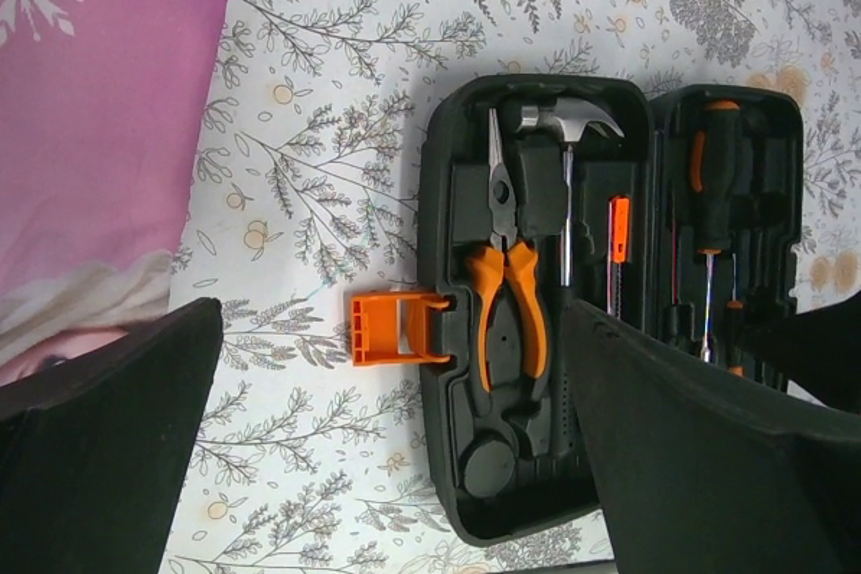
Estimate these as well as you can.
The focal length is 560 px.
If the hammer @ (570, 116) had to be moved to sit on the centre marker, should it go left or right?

left

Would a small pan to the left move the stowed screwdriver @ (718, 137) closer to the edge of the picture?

yes

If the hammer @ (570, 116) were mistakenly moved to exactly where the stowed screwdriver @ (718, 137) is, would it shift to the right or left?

right

